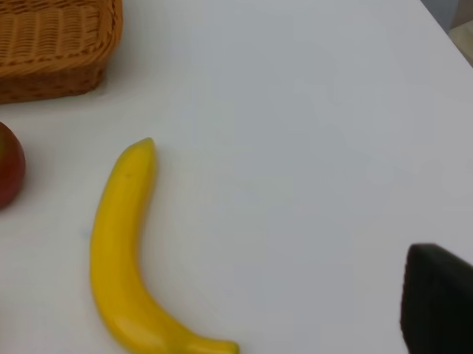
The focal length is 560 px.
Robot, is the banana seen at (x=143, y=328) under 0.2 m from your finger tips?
no
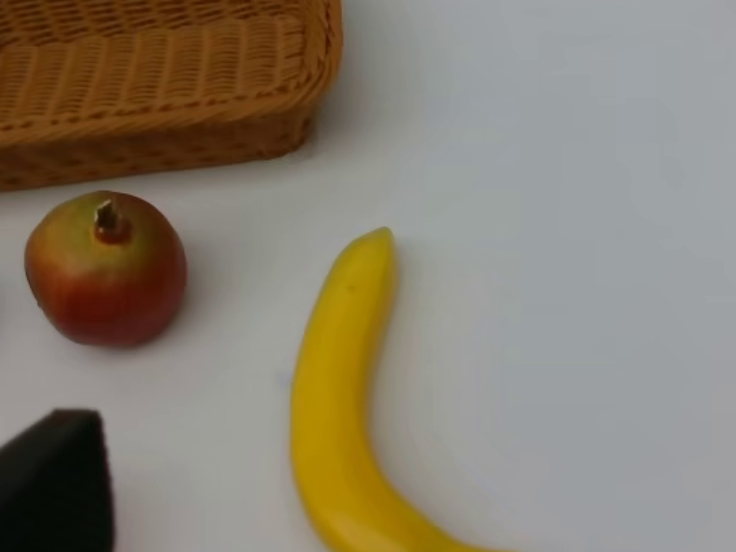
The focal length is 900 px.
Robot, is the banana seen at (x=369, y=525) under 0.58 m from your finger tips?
yes
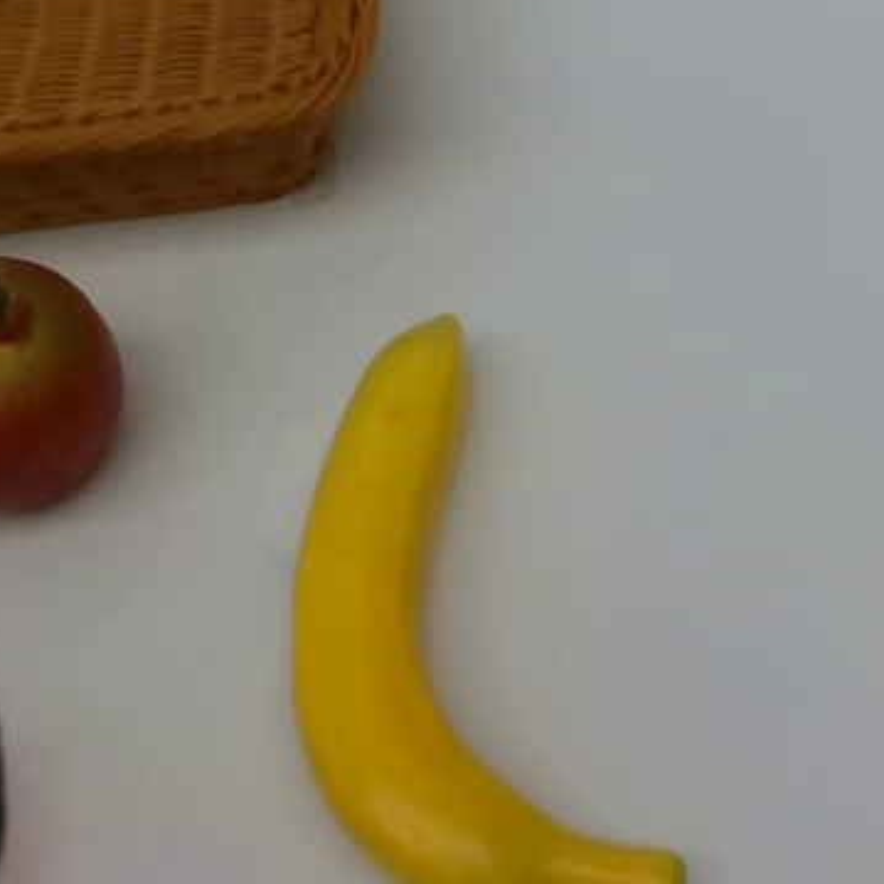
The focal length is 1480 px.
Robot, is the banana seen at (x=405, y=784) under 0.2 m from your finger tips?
no
